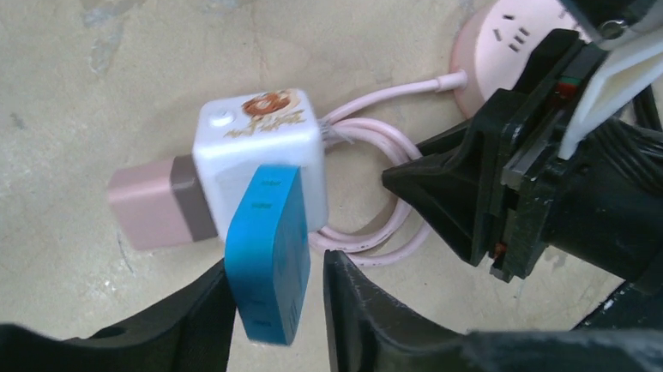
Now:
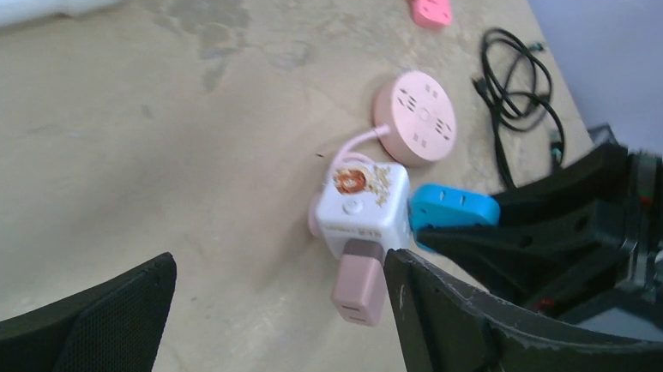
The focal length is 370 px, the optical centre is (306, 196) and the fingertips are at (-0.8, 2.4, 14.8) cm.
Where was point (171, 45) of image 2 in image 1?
[35, 18]
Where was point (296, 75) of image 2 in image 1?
[241, 20]
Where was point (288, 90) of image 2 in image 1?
[230, 45]
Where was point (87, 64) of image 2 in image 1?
out of view
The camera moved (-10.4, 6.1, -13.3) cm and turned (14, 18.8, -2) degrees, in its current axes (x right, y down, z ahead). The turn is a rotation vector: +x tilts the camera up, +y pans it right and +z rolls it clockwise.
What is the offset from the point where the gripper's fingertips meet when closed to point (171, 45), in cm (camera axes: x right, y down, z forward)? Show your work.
Same point in image 1: (35, 18)
Lens distortion: small
With the camera's turn undone = (35, 18) rotated by (-14, -18.8, 2) degrees = (-163, 63)
Parallax in x = -163 - 171 = -334 px
Pixels from centre = -163 - 306 = -469 px
Depth = (focal length × move right - pixels from centre × move ahead) / parallax = (370 × (-10.4) - (-469) × (-13.3)) / (-334) = (-3848 - 6237.7) / (-334) = -10085.7 / (-334) = 30.2 cm
Right of the camera = (x - centre x) × depth / focal length = (171 - 306) × 30.2 / 370 = -11.0 cm
Down from the camera = (y - centre y) × depth / focal length = (45 - 196) × 30.2 / 370 = -12.3 cm
Offset = (right, down, depth) - fingertips = (-11.0, -12.3, 30.2) - (-0.8, 2.4, 14.8) = (-10.2, -14.7, 15.4) cm
Between the fingers? no
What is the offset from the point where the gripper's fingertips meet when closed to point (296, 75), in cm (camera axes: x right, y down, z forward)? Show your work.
Same point in image 1: (241, 20)
Lens distortion: small
With the camera's turn undone = (241, 20) rotated by (-14, -18.8, 2) degrees = (120, 104)
Parallax in x = 120 - 296 = -176 px
Pixels from centre = 120 - 306 = -186 px
Depth = (focal length × move right - pixels from centre × move ahead) / parallax = (370 × (-10.4) - (-186) × (-13.3)) / (-176) = (-3848 - 2473.8) / (-176) = -6321.8 / (-176) = 35.9 cm
Right of the camera = (x - centre x) × depth / focal length = (296 - 306) × 35.9 / 370 = -1.0 cm
Down from the camera = (y - centre y) × depth / focal length = (75 - 196) × 35.9 / 370 = -11.7 cm
Offset = (right, down, depth) - fingertips = (-1.0, -11.7, 35.9) - (-0.8, 2.4, 14.8) = (-0.2, -14.1, 21.1) cm
Between the fingers? no
